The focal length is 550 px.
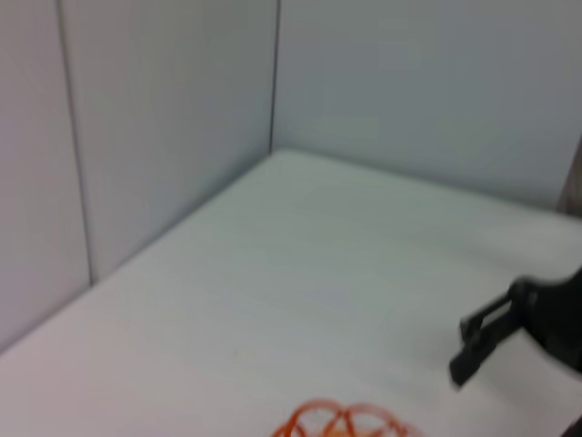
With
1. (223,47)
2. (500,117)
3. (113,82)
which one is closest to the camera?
(113,82)

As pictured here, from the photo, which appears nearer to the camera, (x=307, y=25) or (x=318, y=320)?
(x=318, y=320)

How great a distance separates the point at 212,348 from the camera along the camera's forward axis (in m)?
0.43

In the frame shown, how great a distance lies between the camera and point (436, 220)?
2.121 ft

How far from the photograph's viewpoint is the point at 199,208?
0.62m

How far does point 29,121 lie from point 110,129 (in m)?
0.09

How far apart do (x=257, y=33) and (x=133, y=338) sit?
15.94 inches

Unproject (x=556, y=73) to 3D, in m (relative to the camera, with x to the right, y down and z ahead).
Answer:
(0.307, -0.167, 0.631)

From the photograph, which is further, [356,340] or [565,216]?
[565,216]

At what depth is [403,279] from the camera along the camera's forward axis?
53.7 cm

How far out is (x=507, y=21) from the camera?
624 millimetres

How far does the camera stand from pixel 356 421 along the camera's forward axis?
1.234ft

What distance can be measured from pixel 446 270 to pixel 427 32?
293 mm

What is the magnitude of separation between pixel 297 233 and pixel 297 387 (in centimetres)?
21.7

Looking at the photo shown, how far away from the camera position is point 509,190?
0.71m

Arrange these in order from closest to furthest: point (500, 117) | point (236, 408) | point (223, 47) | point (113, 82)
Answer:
point (236, 408) < point (113, 82) < point (223, 47) < point (500, 117)

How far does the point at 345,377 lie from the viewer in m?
0.42

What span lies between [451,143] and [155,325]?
1.470ft

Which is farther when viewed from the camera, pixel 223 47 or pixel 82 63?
pixel 223 47

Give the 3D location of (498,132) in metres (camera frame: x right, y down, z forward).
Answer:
(0.261, -0.108, 0.683)

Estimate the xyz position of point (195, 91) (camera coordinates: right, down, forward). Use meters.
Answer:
(-0.091, -0.132, 0.567)

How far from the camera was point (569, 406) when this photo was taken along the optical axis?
0.41m

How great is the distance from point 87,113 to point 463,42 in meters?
0.44
